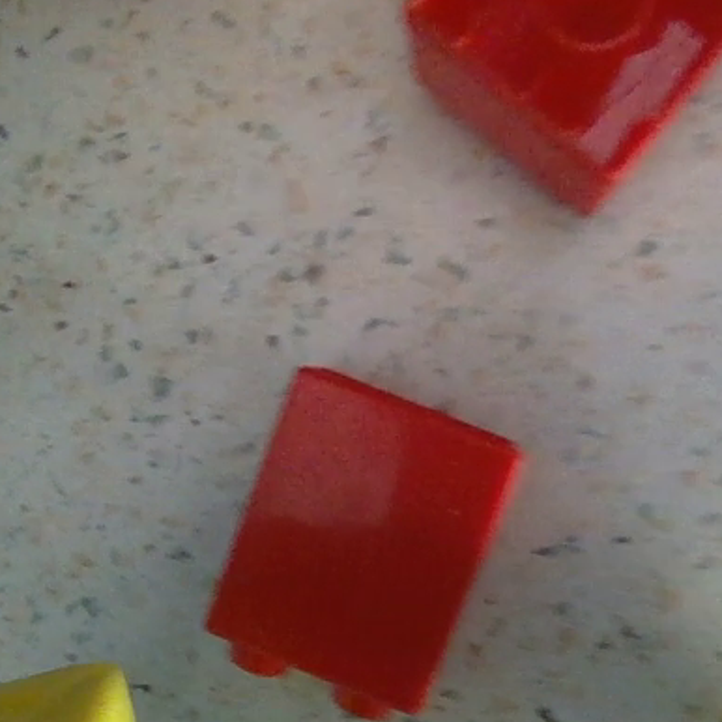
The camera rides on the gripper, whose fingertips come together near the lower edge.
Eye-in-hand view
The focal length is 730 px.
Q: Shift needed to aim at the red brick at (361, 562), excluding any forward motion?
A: left by 0.9 centimetres, up by 1.5 centimetres
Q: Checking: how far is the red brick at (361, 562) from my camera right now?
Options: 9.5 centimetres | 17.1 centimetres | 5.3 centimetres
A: 9.5 centimetres
